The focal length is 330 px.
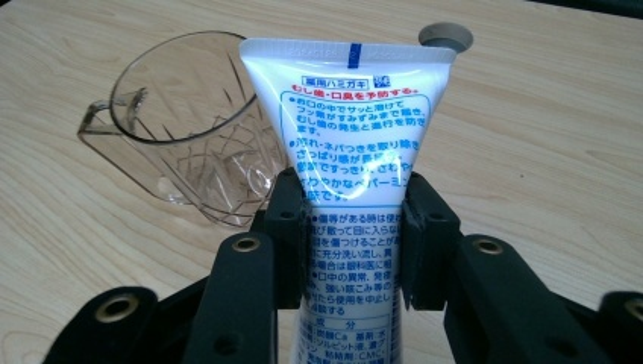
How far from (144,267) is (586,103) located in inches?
13.48

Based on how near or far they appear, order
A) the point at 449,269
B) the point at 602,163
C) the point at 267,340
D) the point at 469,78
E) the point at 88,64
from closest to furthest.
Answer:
the point at 267,340 → the point at 449,269 → the point at 602,163 → the point at 469,78 → the point at 88,64

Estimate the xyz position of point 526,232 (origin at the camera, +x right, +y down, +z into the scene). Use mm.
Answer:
(128, 32, 203)

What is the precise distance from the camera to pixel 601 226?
200mm

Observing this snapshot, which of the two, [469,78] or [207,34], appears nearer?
[207,34]

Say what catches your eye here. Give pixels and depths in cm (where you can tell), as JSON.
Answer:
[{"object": "white toothpaste tube", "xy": [352, 120], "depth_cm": 8.8}, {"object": "mug", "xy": [188, 126]}]

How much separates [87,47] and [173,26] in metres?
0.098

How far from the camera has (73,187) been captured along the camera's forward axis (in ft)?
0.855

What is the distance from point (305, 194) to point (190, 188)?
0.106 meters

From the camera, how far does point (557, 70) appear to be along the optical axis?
27.2 centimetres

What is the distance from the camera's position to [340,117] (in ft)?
0.288

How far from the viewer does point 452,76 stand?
11.04 inches

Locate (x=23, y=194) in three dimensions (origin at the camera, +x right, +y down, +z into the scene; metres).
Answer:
(-0.238, 0.011, 0.262)

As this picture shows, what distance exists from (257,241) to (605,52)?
34.9 cm

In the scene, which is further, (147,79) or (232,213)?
(232,213)

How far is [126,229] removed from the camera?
23.4 cm

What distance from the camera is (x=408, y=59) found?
0.298 ft

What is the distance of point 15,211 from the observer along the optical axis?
25.4cm
